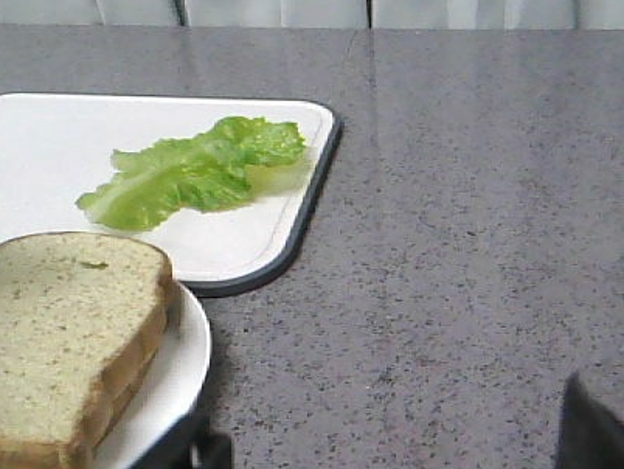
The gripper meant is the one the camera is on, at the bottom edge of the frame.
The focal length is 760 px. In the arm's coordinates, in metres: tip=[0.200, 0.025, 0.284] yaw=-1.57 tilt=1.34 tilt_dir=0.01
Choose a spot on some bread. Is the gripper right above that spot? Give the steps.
Bread: at (70, 306)
Where the gripper would land: below the image
Gap right in the image ≈ -0.158 m
Gap up in the image ≈ 0.211 m
Image right, in the arm's axes = (cos(yaw), sin(yaw)) = (cos(-1.57), sin(-1.57)) = (0.001, -1.000)
Image up, in the arm's axes = (-sin(yaw), cos(yaw)) = (1.000, 0.001)
Move = gap right × image right + gap up × image up = -0.158 × (0.001, -1.000) + 0.211 × (1.000, 0.001) = (0.211, 0.158) m
New position = tip + move = (0.200, 0.025) + (0.211, 0.158) = (0.411, 0.183) m
Length of the move = √(0.211² + 0.158²) = 0.264 m
Lined up (within 0.02 m)? 0.264 ≥ 0.02, so no
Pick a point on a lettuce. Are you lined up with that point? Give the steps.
Lettuce: at (197, 171)
Where the gripper would land: below the image
Gap right in the image ≈ -0.131 m
Gap up in the image ≈ 0.369 m
Image right, in the arm's axes = (cos(yaw), sin(yaw)) = (cos(-1.57), sin(-1.57)) = (0.001, -1.000)
Image up, in the arm's axes = (-sin(yaw), cos(yaw)) = (1.000, 0.001)
Move = gap right × image right + gap up × image up = -0.131 × (0.001, -1.000) + 0.369 × (1.000, 0.001) = (0.369, 0.131) m
New position = tip + move = (0.200, 0.025) + (0.369, 0.131) = (0.569, 0.156) m
Length of the move = √(0.369² + 0.131²) = 0.392 m
Lined up (within 0.02 m)? 0.392 ≥ 0.02, so no
